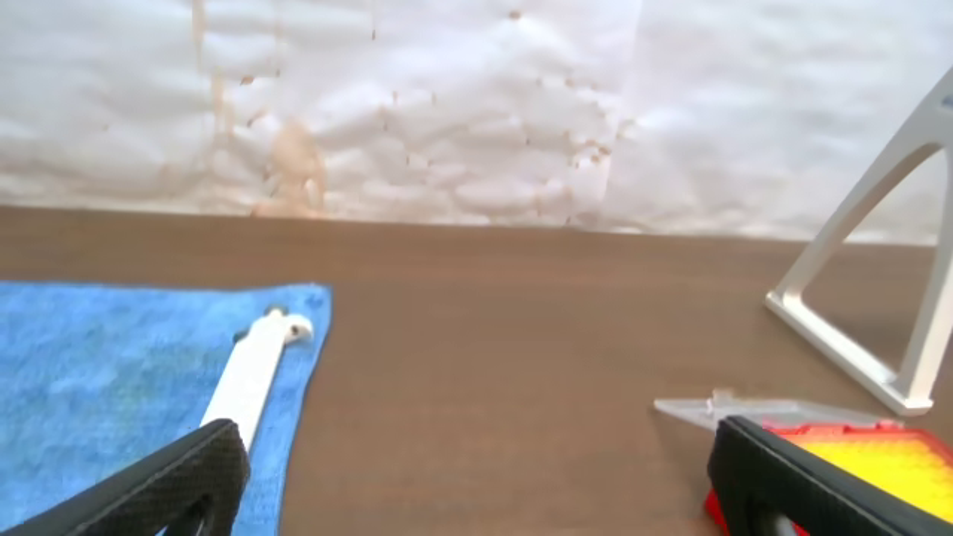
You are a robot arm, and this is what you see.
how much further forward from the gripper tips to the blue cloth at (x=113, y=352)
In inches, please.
7.9 inches
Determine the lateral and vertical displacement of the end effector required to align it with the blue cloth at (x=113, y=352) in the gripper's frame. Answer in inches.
left 10.8 inches, then down 5.5 inches
